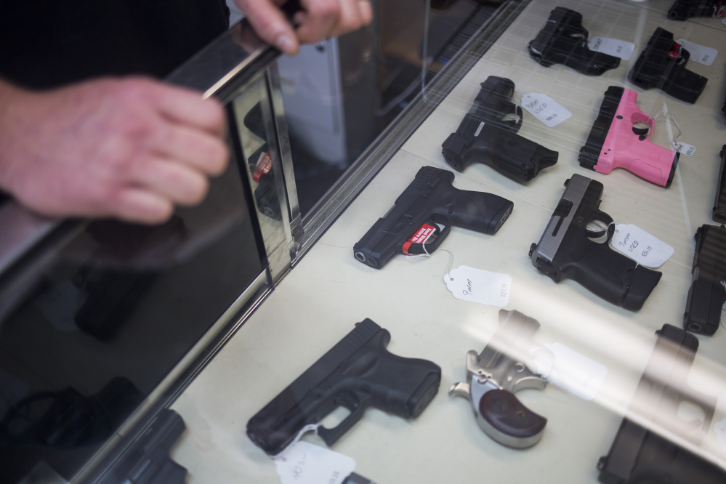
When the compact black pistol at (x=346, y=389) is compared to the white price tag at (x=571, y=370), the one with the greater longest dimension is the compact black pistol.
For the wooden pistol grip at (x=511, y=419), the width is 3.5 centimeters.
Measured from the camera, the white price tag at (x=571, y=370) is 56.8 centimeters away.
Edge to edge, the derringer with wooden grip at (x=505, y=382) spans 7.9 centimeters.
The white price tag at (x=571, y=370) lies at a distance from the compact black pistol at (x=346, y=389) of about 19.3 centimeters.
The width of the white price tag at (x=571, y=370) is 3.3 centimeters.
